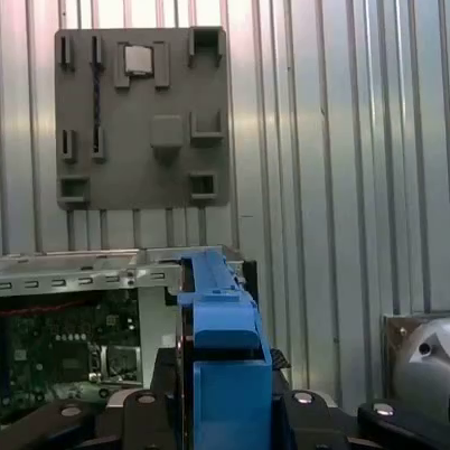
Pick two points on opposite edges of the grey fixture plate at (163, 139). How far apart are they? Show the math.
Physical size ≈ 21.6 cm
Opposite edges: (140, 29), (144, 207)
Apparent size = √((144 - 140)² + (207 - 29)²) = 178 px
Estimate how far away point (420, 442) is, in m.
0.101
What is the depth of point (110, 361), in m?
0.518
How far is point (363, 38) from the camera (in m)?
0.556
